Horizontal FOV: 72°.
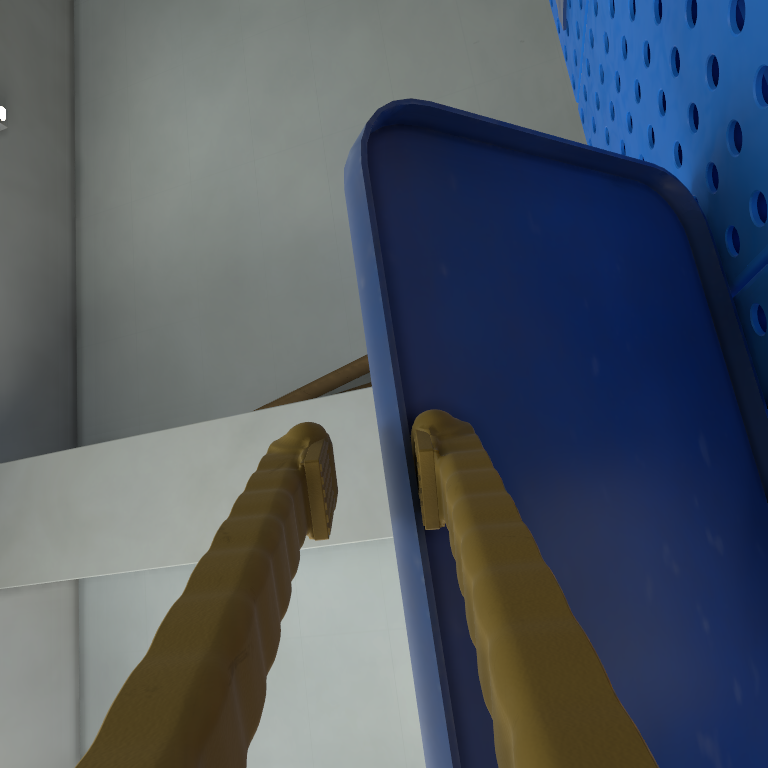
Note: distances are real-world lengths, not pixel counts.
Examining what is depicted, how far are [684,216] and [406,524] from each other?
0.340m

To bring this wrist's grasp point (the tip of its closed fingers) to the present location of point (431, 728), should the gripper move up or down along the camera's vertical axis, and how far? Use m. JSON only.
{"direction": "down", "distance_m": 0.101}

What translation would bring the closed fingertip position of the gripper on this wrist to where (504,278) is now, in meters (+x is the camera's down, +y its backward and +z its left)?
(-0.096, -0.069, -0.073)

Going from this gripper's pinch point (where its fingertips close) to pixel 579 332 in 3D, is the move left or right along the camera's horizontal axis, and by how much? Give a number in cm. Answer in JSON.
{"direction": "right", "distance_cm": 12.3}

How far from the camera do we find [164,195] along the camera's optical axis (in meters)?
2.222

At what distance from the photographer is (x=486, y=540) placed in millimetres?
127

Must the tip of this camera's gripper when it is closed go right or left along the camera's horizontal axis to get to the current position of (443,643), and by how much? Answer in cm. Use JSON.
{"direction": "right", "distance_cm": 3.0}

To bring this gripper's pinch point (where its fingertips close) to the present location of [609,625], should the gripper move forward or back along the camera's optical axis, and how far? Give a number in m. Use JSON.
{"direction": "forward", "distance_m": 0.036}

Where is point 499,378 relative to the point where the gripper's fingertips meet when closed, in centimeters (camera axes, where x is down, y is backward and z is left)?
(-3.8, -4.7, -6.6)

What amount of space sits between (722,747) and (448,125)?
374mm

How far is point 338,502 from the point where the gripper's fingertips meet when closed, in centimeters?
112.6

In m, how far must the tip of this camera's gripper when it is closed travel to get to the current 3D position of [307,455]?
0.040

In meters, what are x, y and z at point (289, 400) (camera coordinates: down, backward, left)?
(0.055, -1.740, 0.314)

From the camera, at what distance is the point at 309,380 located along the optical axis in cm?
187.3

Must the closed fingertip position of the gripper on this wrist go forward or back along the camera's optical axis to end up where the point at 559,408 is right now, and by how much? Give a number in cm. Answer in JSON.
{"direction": "forward", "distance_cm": 6.1}

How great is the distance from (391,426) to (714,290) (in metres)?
0.298

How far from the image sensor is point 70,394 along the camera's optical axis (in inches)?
83.84

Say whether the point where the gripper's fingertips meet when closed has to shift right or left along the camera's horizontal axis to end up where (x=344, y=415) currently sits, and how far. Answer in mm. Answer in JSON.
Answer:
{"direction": "left", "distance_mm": 98}

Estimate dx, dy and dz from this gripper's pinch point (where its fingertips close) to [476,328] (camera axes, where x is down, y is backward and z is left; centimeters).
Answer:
(-6.5, -4.9, -5.4)

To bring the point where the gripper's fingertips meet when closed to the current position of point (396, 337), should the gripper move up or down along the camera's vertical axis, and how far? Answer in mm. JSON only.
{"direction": "up", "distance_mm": 58}
